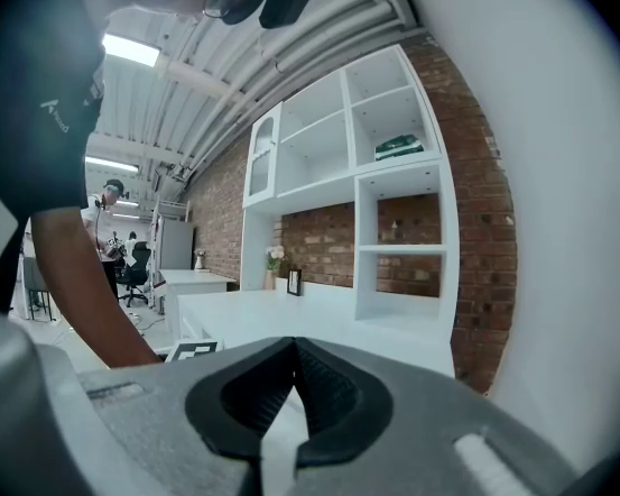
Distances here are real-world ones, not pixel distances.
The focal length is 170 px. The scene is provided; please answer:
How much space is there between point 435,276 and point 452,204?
393 mm

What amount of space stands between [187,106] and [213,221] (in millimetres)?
1808

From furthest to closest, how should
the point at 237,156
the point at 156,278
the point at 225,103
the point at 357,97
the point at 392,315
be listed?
the point at 156,278 → the point at 237,156 → the point at 225,103 → the point at 357,97 → the point at 392,315

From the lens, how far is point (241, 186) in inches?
69.41

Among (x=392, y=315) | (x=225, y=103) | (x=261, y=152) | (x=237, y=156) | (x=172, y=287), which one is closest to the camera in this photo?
(x=392, y=315)

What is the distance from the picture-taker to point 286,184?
0.908 meters

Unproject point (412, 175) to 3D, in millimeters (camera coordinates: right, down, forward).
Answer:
(347, -243, 509)

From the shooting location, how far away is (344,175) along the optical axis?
60.6 centimetres

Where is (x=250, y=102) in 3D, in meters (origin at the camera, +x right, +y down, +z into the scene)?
(-0.647, -1.664, 1.516)

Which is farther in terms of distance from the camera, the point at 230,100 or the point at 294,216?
the point at 230,100

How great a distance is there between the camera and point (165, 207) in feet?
9.307

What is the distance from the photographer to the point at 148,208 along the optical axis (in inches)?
146.09

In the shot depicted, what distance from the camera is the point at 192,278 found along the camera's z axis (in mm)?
1477

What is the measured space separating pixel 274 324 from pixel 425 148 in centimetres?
97.2

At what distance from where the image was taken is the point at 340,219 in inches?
38.59

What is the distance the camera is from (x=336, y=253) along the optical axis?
3.208 ft

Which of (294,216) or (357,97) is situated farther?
(294,216)

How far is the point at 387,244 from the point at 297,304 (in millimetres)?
532

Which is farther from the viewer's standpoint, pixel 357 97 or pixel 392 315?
pixel 357 97

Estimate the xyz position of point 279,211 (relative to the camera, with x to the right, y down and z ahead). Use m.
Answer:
(-0.204, -0.249, 1.124)

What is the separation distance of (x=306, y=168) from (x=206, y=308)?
3.176ft

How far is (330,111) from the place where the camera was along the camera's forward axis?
94.4 cm

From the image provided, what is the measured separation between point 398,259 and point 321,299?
1.468 ft
